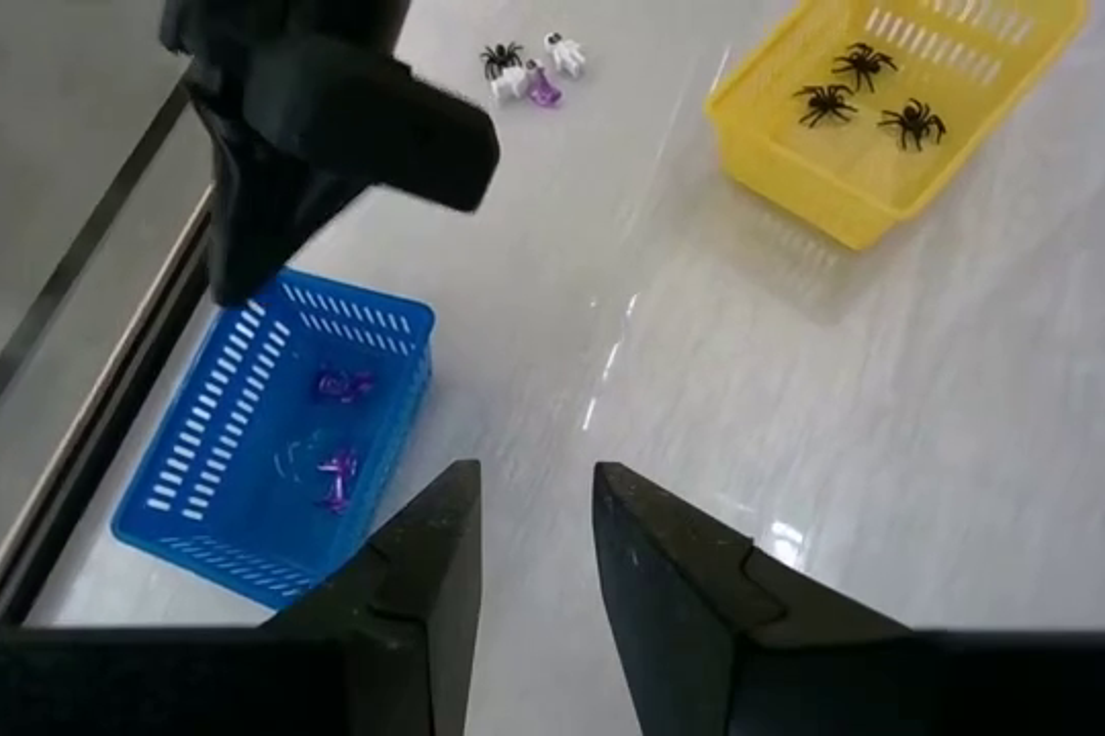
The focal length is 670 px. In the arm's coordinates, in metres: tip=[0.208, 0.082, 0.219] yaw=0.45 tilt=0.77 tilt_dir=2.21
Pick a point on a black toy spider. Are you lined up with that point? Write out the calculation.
Black toy spider: at (866, 60)
Going straight down, the gripper lands at: (587, 600)
Offset right in the image ≈ 0.180 m
Offset up in the image ≈ 0.294 m
Image right, in the arm's axes = (cos(yaw), sin(yaw)) = (cos(0.45), sin(0.45)) = (0.900, 0.435)
Image up, in the arm's axes = (-sin(yaw), cos(yaw)) = (-0.435, 0.900)
Move = offset right × image right + offset up × image up = 0.180 × (0.900, 0.435) + 0.294 × (-0.435, 0.900) = (0.034, 0.343) m
Goal = tip + move = (0.208, 0.082) + (0.034, 0.343) = (0.242, 0.425) m
Distance to move = √(0.034² + 0.343²) = 0.345 m
Lined up (within 0.02 m)? 0.345 ≥ 0.02, so no
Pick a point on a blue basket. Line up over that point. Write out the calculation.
Blue basket: at (219, 510)
Going straight down, the gripper lands at: (587, 600)
Offset right in the image ≈ -0.193 m
Offset up in the image ≈ 0.049 m
Image right, in the arm's axes = (cos(yaw), sin(yaw)) = (cos(0.45), sin(0.45)) = (0.900, 0.435)
Image up, in the arm's axes = (-sin(yaw), cos(yaw)) = (-0.435, 0.900)
Move = offset right × image right + offset up × image up = -0.193 × (0.900, 0.435) + 0.049 × (-0.435, 0.900) = (-0.195, -0.040) m
Goal = tip + move = (0.208, 0.082) + (-0.195, -0.040) = (0.013, 0.042) m
Distance to move = √((-0.195)² + (-0.040)²) = 0.199 m
Lined up before moving (within 0.02 m)? 0.199 ≥ 0.02, so no
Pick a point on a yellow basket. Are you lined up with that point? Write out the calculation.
Yellow basket: at (970, 48)
Going straight down, the gripper lands at: (587, 600)
Offset right in the image ≈ 0.224 m
Offset up in the image ≈ 0.278 m
Image right, in the arm's axes = (cos(yaw), sin(yaw)) = (cos(0.45), sin(0.45)) = (0.900, 0.435)
Image up, in the arm's axes = (-sin(yaw), cos(yaw)) = (-0.435, 0.900)
Move = offset right × image right + offset up × image up = 0.224 × (0.900, 0.435) + 0.278 × (-0.435, 0.900) = (0.081, 0.348) m
Goal = tip + move = (0.208, 0.082) + (0.081, 0.348) = (0.289, 0.430) m
Distance to move = √(0.081² + 0.348²) = 0.357 m
Lined up (within 0.02 m)? 0.357 ≥ 0.02, so no
